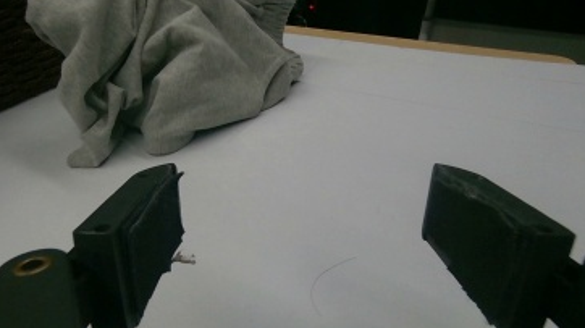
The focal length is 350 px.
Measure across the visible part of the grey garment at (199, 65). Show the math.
Actual size ≈ 21.8 cm
Edge pixels: (62, 74), (299, 59)
Apparent size = √((299 − 62)² + (74 − 59)²) = 237 px
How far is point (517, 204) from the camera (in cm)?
7.5
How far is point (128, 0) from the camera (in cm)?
27.3
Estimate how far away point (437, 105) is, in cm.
33.1
